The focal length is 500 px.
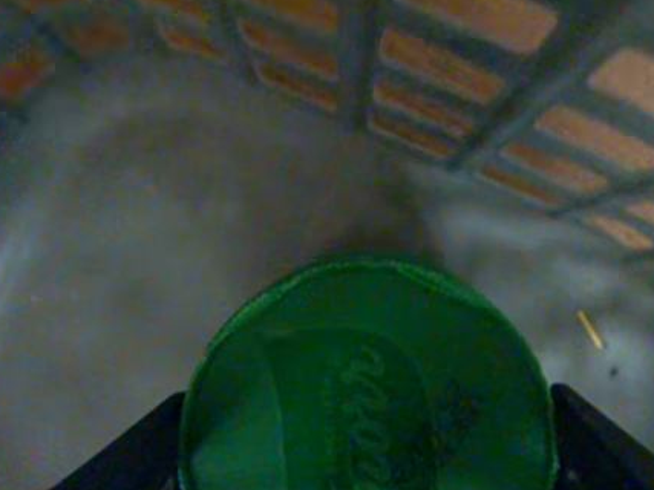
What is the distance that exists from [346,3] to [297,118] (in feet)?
0.244

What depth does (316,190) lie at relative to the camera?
170 mm

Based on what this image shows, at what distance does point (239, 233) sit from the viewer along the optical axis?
0.172 m

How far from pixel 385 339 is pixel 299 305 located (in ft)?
0.050

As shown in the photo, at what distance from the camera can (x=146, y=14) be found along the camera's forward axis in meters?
0.143

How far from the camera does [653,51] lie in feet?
0.217

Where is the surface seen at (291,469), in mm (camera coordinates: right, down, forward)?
(-6, 37, 84)

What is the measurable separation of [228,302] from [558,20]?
133 millimetres

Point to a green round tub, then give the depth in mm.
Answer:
(366, 371), 84 mm

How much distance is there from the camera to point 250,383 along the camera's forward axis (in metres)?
0.084

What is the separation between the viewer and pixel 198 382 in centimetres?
8.5

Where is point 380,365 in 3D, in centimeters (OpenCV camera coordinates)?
(0.9, 2.0, 8.4)

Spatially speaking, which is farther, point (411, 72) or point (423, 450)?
point (411, 72)

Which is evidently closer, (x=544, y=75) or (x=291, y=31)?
(x=544, y=75)

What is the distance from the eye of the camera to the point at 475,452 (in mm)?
82

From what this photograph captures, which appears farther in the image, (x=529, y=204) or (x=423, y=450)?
(x=529, y=204)

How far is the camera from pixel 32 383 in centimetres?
17.7

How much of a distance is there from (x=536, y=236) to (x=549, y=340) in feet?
0.120
